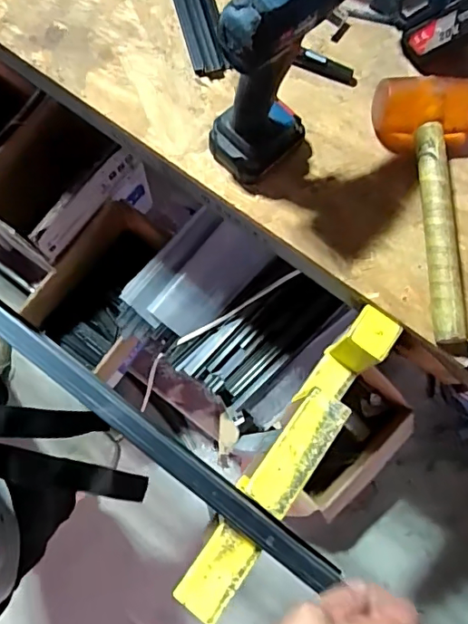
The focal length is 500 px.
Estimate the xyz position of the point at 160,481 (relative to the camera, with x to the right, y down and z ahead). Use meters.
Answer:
(-0.185, 0.419, 1.272)

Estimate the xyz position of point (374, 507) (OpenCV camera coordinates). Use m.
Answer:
(0.368, 0.514, 1.378)

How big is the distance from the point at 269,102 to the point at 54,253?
0.696m

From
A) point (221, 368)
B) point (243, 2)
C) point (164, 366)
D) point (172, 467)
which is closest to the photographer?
point (243, 2)

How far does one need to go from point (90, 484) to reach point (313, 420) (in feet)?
0.835

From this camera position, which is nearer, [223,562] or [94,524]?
[223,562]

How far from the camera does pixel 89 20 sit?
0.587 meters

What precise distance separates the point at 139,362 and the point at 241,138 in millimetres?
863

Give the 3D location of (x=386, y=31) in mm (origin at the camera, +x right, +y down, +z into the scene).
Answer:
(184, -341, 598)

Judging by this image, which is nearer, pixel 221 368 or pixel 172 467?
pixel 172 467

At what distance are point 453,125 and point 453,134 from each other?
28mm

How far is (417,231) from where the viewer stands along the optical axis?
544mm

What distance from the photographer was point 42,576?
127.5cm

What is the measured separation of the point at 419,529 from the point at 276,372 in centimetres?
75.4

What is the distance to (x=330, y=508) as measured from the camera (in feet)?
3.642

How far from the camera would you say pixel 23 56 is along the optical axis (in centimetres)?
56.8

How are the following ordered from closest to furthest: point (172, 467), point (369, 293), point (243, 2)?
1. point (243, 2)
2. point (172, 467)
3. point (369, 293)

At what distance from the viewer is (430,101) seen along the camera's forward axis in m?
0.526

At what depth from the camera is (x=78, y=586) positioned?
4.202 feet

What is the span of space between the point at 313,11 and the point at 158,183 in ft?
2.839

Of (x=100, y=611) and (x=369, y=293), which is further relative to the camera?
(x=100, y=611)

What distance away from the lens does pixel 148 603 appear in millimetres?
1280

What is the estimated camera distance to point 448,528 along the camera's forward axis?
1.405 meters
